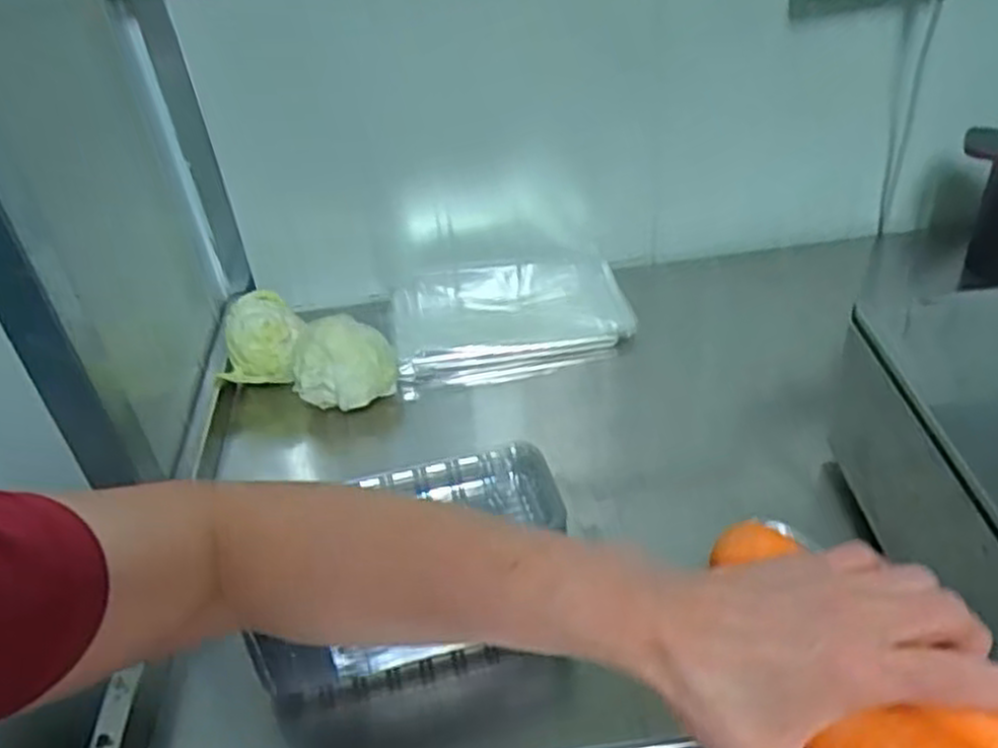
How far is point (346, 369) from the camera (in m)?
0.842
